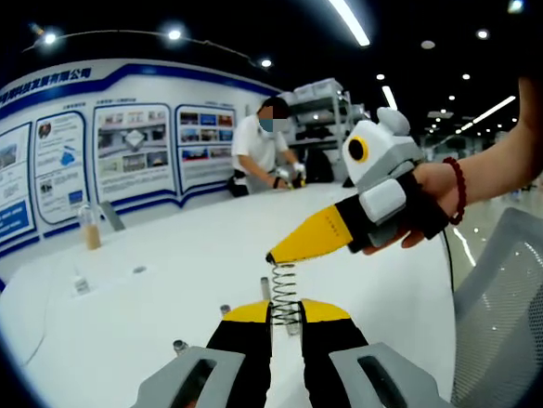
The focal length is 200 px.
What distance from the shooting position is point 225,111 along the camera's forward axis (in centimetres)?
254.1

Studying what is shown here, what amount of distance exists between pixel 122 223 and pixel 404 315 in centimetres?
151.1

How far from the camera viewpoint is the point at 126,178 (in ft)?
5.384

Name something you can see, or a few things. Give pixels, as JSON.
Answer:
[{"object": "spring", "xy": [284, 297]}]

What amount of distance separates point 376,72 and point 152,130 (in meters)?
4.110

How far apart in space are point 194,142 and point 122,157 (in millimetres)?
925

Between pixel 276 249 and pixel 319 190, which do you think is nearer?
pixel 276 249

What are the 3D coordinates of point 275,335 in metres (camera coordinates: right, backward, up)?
(0.003, -0.207, -0.165)

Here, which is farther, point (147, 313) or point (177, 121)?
point (177, 121)

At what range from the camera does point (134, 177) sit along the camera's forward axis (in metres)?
1.709

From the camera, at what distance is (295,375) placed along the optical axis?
0.144 m

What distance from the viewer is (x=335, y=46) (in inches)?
92.85

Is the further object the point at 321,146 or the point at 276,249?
the point at 321,146

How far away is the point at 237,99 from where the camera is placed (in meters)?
2.673

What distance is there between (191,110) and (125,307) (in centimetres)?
245.3

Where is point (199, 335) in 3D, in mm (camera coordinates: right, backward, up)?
(-99, -208, -175)

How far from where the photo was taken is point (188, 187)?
7.403 feet

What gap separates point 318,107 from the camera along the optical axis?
248.8 cm
